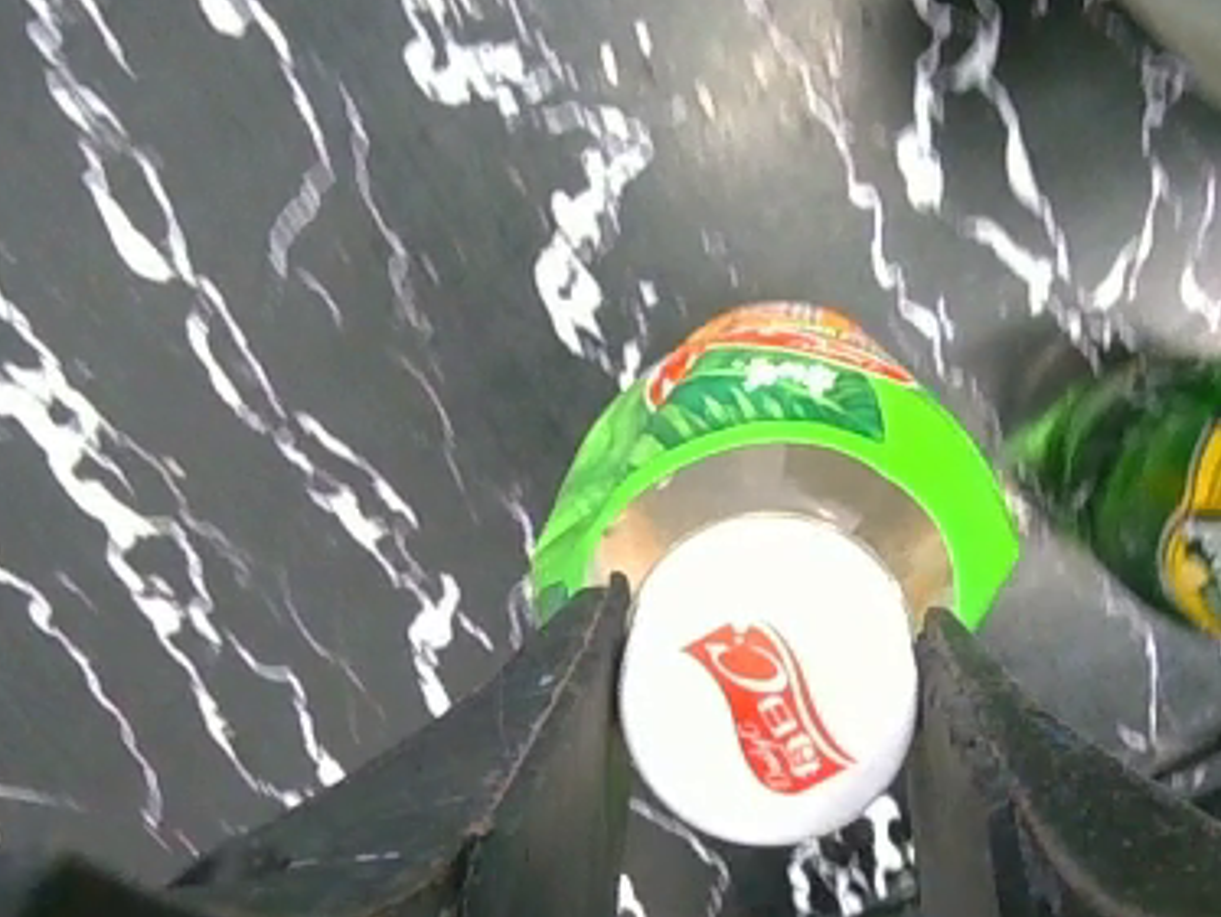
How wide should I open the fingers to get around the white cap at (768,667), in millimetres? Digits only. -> 29
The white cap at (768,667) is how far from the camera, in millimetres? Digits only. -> 126
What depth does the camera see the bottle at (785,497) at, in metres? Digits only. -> 0.143
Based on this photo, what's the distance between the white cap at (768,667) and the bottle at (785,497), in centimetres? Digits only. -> 2.3
